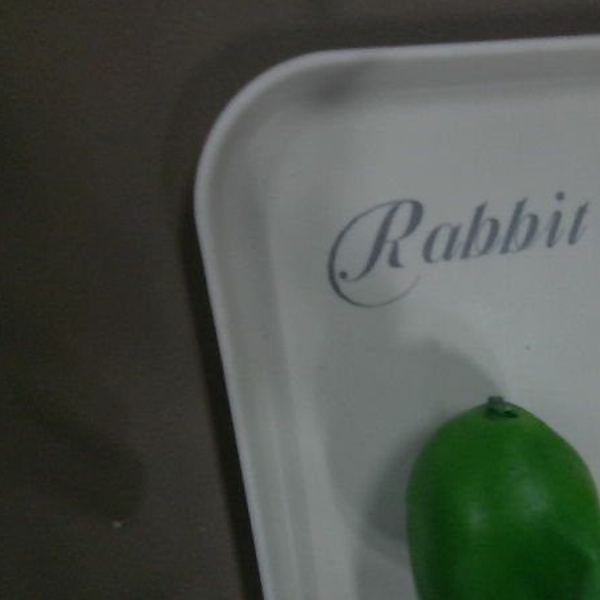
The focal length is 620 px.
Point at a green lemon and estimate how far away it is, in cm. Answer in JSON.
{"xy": [503, 513], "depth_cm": 13.7}
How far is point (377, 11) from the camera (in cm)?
14.5
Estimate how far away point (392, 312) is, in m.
0.165
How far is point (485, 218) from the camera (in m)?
0.164
